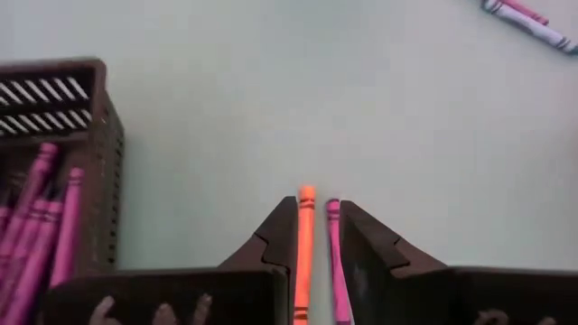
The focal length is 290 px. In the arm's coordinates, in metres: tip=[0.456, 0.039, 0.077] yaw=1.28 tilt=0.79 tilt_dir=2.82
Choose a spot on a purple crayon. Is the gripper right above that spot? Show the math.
Purple crayon: pixel (69, 228)
Going straight down, the gripper lands at: (307, 246)
Offset right in the image ≈ -0.133 m
Offset up in the image ≈ 0.006 m
Image right, in the arm's axes = (cos(yaw), sin(yaw)) = (cos(1.28), sin(1.28)) = (0.287, 0.958)
Image up, in the arm's axes = (-sin(yaw), cos(yaw)) = (-0.958, 0.287)
Move = offset right × image right + offset up × image up = -0.133 × (0.287, 0.958) + 0.006 × (-0.958, 0.287) = (-0.044, -0.126) m
New position = tip + move = (0.456, 0.039) + (-0.044, -0.126) = (0.412, -0.087) m
Length of the move = √((-0.044)² + (-0.126)²) = 0.133 m
Lined up (within 0.02 m)? 0.133 ≥ 0.02, so no
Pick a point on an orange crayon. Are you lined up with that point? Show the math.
Orange crayon: pixel (308, 190)
Going straight down, the gripper lands at: (307, 246)
Offset right in the image ≈ 0.001 m
Offset up in the image ≈ 0.034 m
Image right, in the arm's axes = (cos(yaw), sin(yaw)) = (cos(1.28), sin(1.28)) = (0.287, 0.958)
Image up, in the arm's axes = (-sin(yaw), cos(yaw)) = (-0.958, 0.287)
Move = offset right × image right + offset up × image up = 0.001 × (0.287, 0.958) + 0.034 × (-0.958, 0.287) = (-0.032, 0.011) m
New position = tip + move = (0.456, 0.039) + (-0.032, 0.011) = (0.424, 0.050) m
Length of the move = √((-0.032)² + 0.011²) = 0.034 m
Lined up (within 0.02 m)? 0.034 ≥ 0.02, so no
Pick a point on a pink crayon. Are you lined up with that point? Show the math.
Pink crayon: pixel (41, 167)
Going straight down, the gripper lands at: (307, 246)
Offset right in the image ≈ -0.158 m
Offset up in the image ≈ 0.041 m
Image right, in the arm's axes = (cos(yaw), sin(yaw)) = (cos(1.28), sin(1.28)) = (0.287, 0.958)
Image up, in the arm's axes = (-sin(yaw), cos(yaw)) = (-0.958, 0.287)
Move = offset right × image right + offset up × image up = -0.158 × (0.287, 0.958) + 0.041 × (-0.958, 0.287) = (-0.085, -0.140) m
New position = tip + move = (0.456, 0.039) + (-0.085, -0.140) = (0.371, -0.101) m
Length of the move = √((-0.085)² + (-0.140)²) = 0.164 m
Lined up (within 0.02 m)? 0.164 ≥ 0.02, so no
